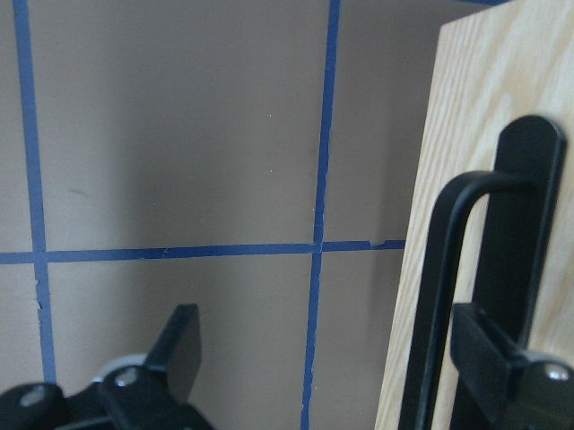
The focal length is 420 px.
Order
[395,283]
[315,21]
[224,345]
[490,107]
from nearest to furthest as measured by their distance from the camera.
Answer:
[490,107], [315,21], [224,345], [395,283]

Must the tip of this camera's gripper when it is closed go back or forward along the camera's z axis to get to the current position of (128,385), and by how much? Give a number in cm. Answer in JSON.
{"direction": "back", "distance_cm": 6.3}

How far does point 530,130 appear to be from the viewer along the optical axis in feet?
0.554

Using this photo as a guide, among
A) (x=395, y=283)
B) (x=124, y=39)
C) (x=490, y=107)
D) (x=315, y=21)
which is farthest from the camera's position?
(x=395, y=283)

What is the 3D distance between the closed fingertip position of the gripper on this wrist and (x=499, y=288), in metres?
0.081

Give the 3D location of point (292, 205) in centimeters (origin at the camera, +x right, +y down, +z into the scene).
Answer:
(-0.1, -0.7, 38.7)

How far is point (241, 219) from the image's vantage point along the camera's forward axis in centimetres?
37.9

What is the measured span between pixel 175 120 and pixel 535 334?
0.293 meters

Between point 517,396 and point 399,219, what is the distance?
33.0 cm

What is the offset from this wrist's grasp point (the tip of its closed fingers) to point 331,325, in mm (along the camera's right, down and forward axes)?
(26, 75, 267)

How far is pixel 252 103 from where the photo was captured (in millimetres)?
358

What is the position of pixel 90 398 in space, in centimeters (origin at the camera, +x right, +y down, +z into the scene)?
(-4.9, 4.4, 10.0)

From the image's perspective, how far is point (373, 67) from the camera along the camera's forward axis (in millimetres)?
375

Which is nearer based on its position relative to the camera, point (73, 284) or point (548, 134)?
point (548, 134)

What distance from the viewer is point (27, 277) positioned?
0.348 m

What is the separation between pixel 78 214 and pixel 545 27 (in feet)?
1.116

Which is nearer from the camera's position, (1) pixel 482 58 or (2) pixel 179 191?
(1) pixel 482 58

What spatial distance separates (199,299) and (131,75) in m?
0.201

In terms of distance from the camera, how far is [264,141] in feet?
1.207

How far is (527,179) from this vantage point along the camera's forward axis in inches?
6.54

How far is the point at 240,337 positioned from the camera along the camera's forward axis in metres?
0.405

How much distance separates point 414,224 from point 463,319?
129 mm

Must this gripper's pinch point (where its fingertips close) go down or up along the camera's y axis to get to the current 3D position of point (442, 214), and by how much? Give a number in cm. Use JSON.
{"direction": "up", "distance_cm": 3.8}

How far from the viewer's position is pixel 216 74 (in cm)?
34.7

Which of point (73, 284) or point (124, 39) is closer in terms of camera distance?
point (124, 39)

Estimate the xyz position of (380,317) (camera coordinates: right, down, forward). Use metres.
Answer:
(0.090, 0.108, 0.437)

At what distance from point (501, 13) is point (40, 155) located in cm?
32.9
